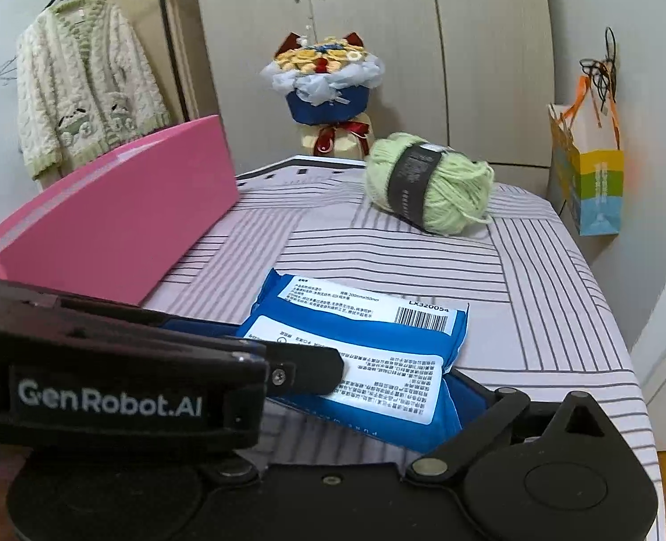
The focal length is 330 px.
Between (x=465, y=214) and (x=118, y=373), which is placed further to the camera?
(x=465, y=214)

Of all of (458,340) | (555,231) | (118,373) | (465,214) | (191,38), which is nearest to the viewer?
(118,373)

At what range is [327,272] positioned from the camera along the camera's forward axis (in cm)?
25.3

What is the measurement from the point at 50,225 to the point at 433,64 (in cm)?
96.5

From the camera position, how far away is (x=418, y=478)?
0.168 feet

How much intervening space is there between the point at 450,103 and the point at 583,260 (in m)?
0.779

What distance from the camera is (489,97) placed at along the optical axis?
2.637 ft

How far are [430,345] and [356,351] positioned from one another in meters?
0.031

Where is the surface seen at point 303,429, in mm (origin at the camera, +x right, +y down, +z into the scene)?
(-14, 77, 147)

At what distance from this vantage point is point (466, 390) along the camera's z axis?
0.101 m

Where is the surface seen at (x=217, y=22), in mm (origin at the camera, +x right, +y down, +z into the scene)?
(-358, -798, 792)

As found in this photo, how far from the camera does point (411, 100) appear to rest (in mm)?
865

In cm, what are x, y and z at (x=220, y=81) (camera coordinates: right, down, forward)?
(-36.1, -62.2, 91.2)

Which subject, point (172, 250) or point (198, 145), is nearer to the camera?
point (172, 250)

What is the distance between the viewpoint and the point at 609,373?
141 millimetres

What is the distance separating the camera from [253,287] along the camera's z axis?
0.823ft

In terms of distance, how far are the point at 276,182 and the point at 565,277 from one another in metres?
0.388

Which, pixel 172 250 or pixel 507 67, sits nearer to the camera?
pixel 172 250

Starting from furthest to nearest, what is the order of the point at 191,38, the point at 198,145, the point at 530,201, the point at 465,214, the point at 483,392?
the point at 191,38 > the point at 530,201 > the point at 198,145 > the point at 465,214 > the point at 483,392

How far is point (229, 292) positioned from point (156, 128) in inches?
42.22

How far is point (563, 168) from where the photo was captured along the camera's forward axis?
58.2 centimetres

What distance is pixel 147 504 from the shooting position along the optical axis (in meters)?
0.039

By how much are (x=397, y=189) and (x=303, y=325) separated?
0.549 ft
